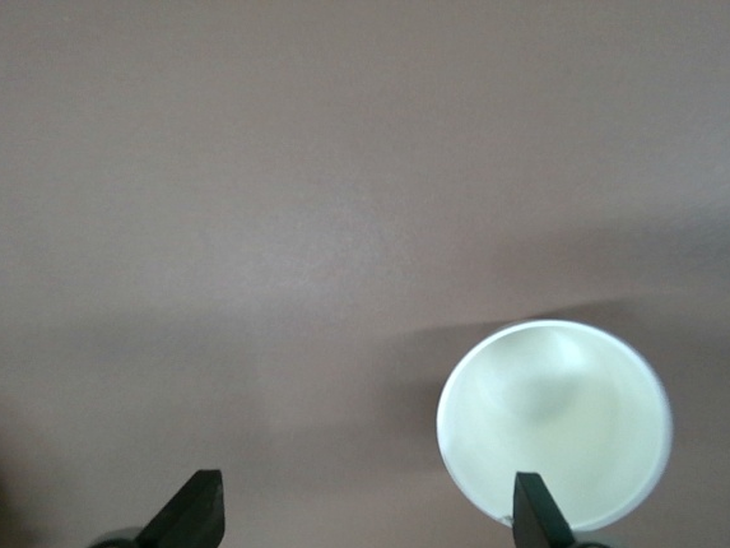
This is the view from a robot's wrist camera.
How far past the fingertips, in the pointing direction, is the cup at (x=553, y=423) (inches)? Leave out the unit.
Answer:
3.1
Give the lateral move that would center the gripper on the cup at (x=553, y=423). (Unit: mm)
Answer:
right by 86
